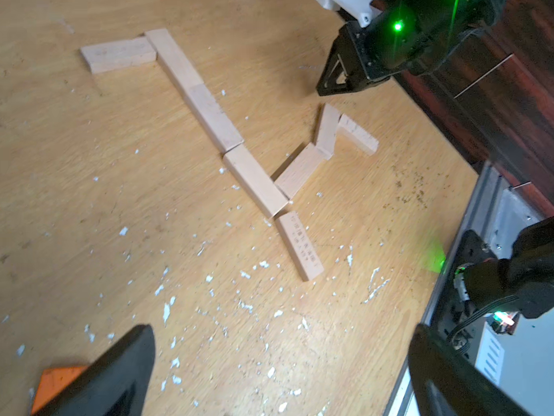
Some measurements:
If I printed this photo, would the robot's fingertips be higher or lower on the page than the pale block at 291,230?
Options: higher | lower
lower
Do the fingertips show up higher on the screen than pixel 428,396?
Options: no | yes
yes
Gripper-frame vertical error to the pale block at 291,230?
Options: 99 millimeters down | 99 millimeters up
99 millimeters down
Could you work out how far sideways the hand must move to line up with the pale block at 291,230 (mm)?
19 millimeters to the right
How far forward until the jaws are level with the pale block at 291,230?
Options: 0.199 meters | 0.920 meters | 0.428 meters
0.199 meters
